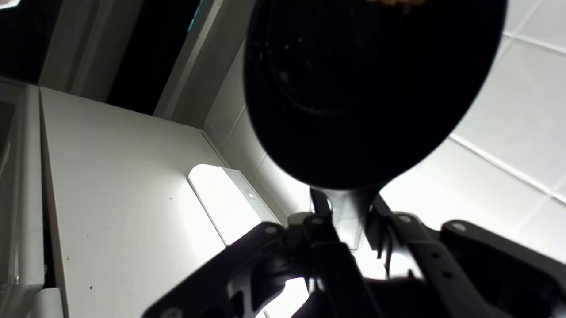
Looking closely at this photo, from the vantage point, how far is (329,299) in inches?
3.02

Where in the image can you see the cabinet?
(115,212)

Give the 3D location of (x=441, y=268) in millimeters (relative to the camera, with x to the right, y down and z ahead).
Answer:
(43, 30, 90)

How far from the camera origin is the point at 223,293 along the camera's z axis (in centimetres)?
8.8

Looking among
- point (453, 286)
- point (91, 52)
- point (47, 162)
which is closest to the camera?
point (453, 286)

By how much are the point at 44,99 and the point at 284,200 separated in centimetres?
36.7

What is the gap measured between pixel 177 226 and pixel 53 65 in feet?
3.989

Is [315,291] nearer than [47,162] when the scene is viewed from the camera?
Yes

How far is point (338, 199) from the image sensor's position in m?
0.130

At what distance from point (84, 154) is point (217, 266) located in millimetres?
370

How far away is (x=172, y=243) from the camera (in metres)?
0.351

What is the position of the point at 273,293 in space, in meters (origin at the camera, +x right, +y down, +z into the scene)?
(-0.004, 0.048, 0.117)

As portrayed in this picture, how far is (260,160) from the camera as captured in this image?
55.9 centimetres

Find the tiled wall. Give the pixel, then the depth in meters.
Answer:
(499, 111), 0.317 meters

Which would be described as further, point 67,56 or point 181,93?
point 67,56

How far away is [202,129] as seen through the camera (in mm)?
687

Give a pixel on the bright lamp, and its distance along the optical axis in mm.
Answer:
[221,199], 448 mm

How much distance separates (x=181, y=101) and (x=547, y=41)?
2.113 ft

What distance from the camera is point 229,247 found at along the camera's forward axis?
0.107m

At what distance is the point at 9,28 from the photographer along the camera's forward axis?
115.2 cm

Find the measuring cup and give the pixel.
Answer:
(367, 101)
